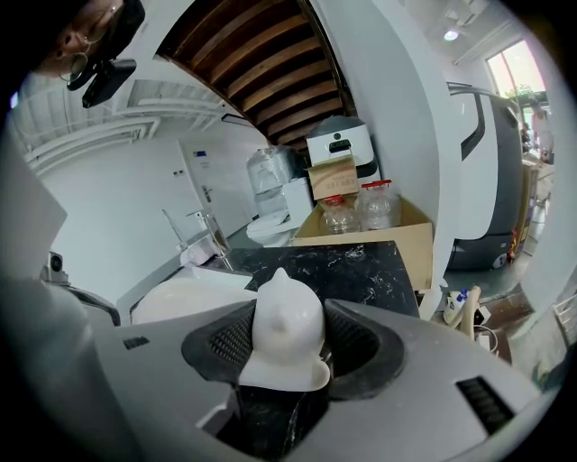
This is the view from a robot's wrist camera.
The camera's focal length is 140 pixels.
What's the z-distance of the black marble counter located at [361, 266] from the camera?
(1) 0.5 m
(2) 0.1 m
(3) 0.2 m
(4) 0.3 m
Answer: 3
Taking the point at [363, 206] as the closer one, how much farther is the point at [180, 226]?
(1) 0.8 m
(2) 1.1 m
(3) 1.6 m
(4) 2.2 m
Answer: 2
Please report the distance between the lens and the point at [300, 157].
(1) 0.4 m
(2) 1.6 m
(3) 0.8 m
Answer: 2
